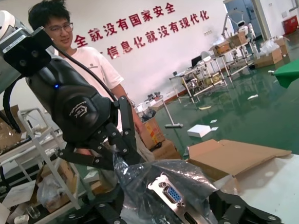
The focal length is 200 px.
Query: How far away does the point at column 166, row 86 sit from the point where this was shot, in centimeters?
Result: Approximately 530.7 centimeters.
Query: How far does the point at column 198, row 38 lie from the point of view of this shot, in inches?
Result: It's 217.9 inches away.
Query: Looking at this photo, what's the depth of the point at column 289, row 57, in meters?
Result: Close to 4.034 meters.
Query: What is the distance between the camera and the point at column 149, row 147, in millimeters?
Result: The camera is 1992 millimeters from the point at column 149, row 147.
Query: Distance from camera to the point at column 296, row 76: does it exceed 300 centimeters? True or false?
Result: False.
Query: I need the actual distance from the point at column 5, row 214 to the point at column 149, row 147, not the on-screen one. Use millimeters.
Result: The distance is about 1343 millimeters.
